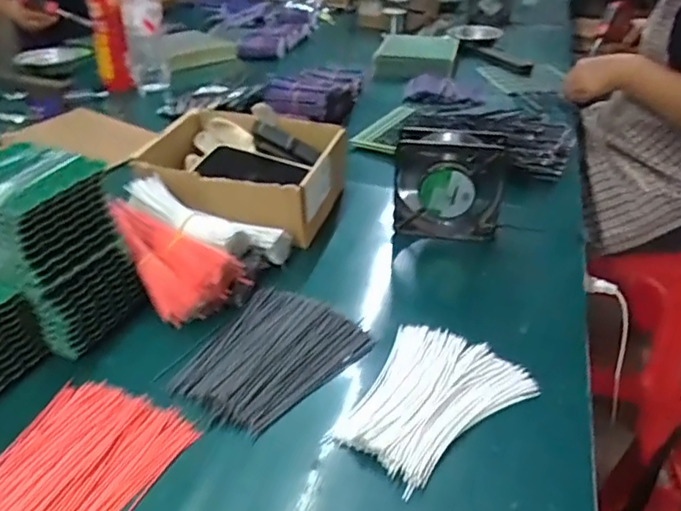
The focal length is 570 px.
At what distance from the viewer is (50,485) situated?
15.60 inches

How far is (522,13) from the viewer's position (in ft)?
7.734

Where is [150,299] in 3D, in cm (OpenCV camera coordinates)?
(-18.9, 4.3, 56.8)

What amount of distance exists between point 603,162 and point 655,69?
0.190 m

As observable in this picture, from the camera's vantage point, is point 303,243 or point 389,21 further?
point 389,21

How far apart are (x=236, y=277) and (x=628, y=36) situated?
3.491ft

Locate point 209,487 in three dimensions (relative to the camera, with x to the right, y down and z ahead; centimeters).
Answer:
(-9.6, 17.0, 41.7)

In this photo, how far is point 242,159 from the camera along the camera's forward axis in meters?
0.757

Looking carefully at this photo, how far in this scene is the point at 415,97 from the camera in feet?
3.649

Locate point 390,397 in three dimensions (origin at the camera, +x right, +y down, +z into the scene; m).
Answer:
(0.040, 0.113, 0.456)

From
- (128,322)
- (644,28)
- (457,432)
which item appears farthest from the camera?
(644,28)

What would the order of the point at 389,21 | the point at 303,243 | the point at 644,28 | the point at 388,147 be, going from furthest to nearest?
the point at 389,21
the point at 644,28
the point at 388,147
the point at 303,243

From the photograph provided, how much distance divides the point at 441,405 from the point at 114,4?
3.473 ft

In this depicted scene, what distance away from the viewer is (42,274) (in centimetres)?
46.9

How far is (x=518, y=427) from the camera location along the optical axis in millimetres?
450

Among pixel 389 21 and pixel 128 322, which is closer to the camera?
pixel 128 322

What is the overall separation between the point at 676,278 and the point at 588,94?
0.416 m

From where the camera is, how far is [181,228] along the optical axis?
607 mm

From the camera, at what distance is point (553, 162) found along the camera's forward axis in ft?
2.574

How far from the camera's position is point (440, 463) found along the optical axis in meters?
0.418

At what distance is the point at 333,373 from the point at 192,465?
144 millimetres

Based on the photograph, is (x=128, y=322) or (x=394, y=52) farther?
(x=394, y=52)

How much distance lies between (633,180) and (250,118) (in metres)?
0.724
